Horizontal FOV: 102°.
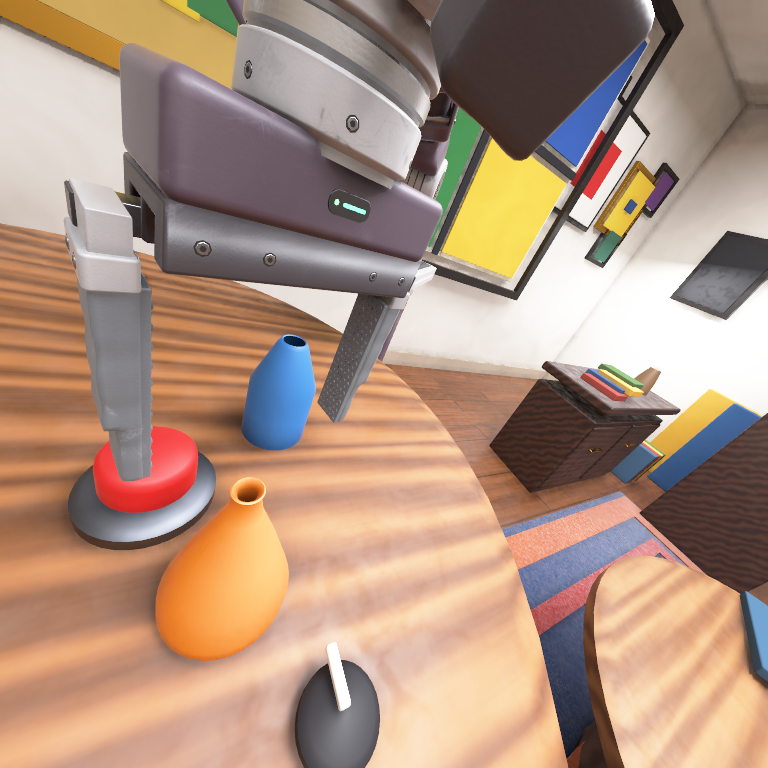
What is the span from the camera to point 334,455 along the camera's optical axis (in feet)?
1.314

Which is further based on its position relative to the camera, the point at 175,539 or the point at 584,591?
the point at 584,591

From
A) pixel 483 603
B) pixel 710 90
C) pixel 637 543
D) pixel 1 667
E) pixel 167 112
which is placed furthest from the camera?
pixel 710 90

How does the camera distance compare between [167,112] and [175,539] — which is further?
[175,539]

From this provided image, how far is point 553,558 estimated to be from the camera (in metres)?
1.416

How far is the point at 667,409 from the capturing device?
182.6 centimetres

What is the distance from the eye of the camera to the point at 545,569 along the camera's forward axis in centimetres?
134.7

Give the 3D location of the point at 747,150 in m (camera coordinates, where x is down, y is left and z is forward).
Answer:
(-1.831, -2.850, 2.393)

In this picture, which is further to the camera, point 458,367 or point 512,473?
point 458,367

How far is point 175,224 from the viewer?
8.2cm

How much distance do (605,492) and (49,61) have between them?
340.7 cm

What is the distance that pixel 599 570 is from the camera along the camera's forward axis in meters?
1.437

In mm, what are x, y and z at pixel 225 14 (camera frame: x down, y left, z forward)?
(-1342, 576, 1109)

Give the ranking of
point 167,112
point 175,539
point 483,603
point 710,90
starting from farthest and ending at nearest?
point 710,90 → point 483,603 → point 175,539 → point 167,112

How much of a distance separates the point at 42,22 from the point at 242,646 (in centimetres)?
183.5

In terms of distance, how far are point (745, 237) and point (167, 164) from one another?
376.5cm

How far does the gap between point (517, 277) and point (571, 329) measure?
4.177 feet

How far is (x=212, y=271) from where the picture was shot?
95 mm

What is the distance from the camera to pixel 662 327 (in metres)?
2.774

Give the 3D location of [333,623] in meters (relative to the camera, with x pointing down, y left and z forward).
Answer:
(0.196, 0.041, 0.250)

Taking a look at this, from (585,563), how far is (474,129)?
7.523ft

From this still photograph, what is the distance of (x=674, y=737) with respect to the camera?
534mm

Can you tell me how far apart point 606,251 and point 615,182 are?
0.603 m
